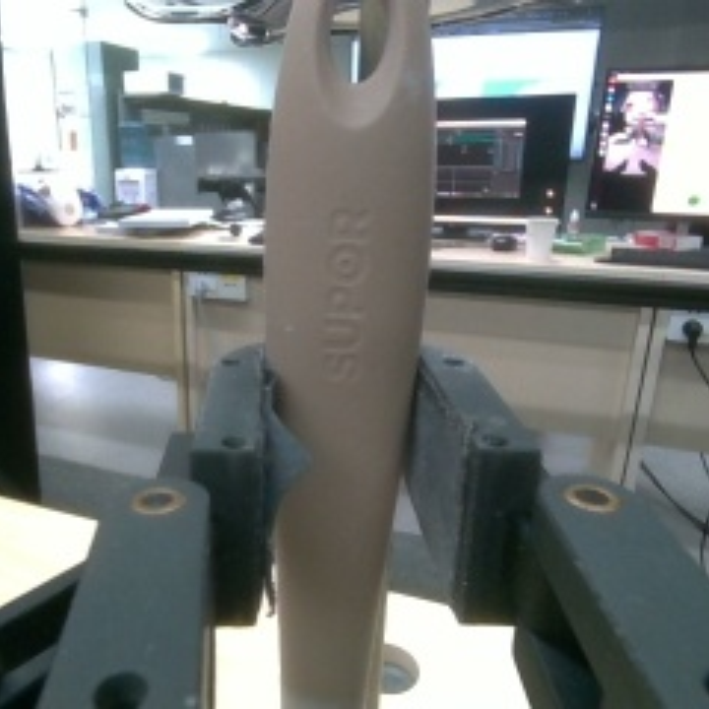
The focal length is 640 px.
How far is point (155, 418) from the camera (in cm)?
232.7
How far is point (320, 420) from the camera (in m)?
0.099
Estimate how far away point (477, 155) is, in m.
1.855
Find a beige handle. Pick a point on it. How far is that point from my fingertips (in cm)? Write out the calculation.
Where the fingertips would meet: at (327, 403), depth ~ 11.2 cm
Beige handle: at (353, 128), depth ~ 8.4 cm
Ahead = object depth - fingertip depth = 8.4 - 11.2 = -2.8 cm
Right of the fingertips ~ 0.1 cm
Down from the fingertips ~ -3.8 cm
Total distance = sqrt(ahead**2 + right**2 + down**2) = sqrt((-2.8)**2 + 0.1**2 + (-3.8)**2) = 4.7 cm
